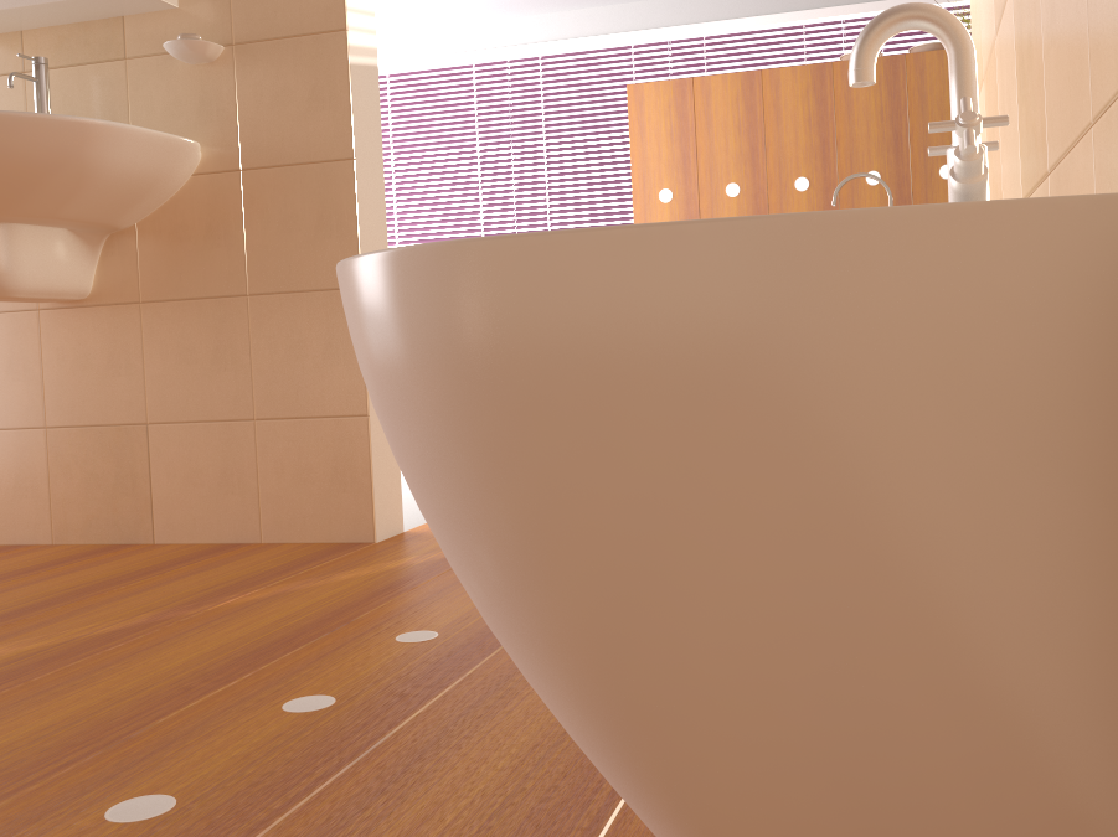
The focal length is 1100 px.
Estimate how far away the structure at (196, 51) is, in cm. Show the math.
Edge pixels: (166, 41), (214, 60)
Physical size ~ 10.9 cm
Size in the image = sqrt((214 - 166)**2 + (60 - 41)**2) = 52 px
Distance = focal length * physical size / size in the image = 1100 * 10.9 / 52 = 230.6 cm
